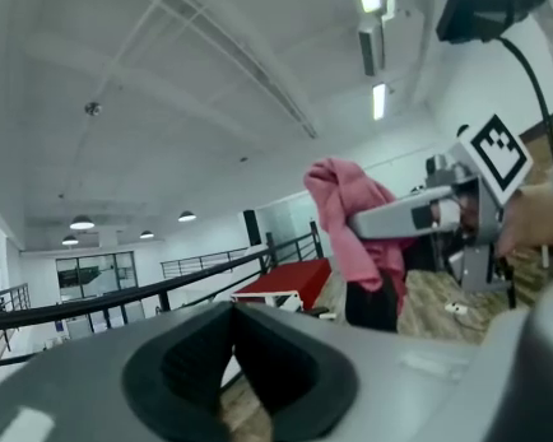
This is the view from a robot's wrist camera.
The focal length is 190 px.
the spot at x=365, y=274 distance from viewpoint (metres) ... 0.16
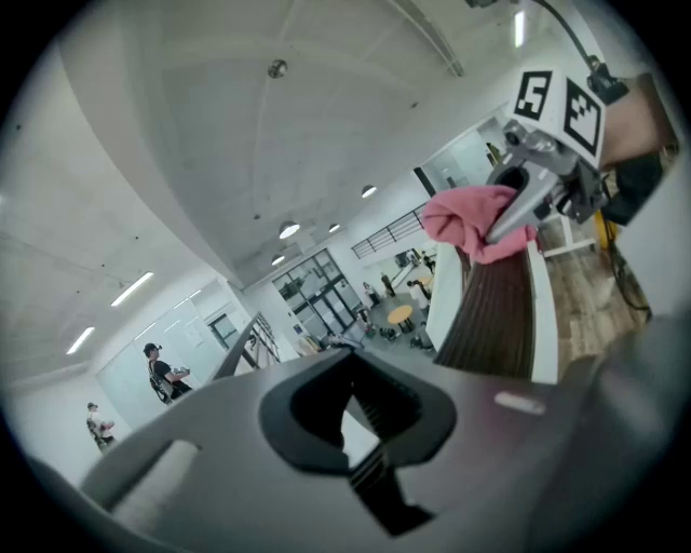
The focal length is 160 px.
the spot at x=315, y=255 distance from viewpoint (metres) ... 8.21
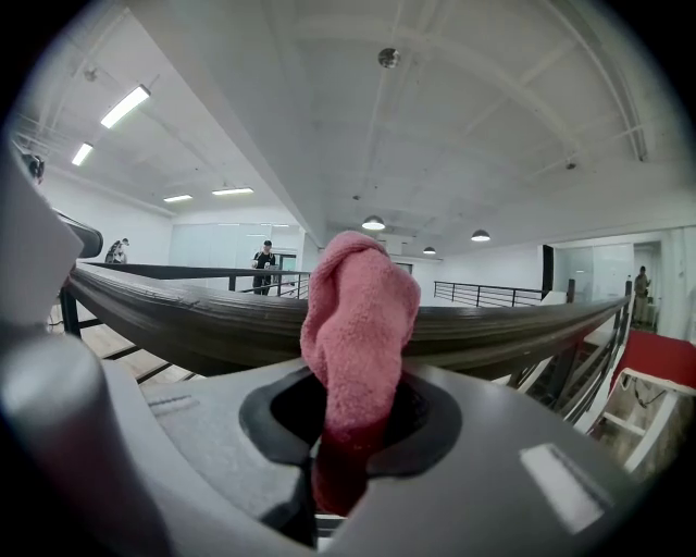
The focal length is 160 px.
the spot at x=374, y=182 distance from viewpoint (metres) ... 3.94
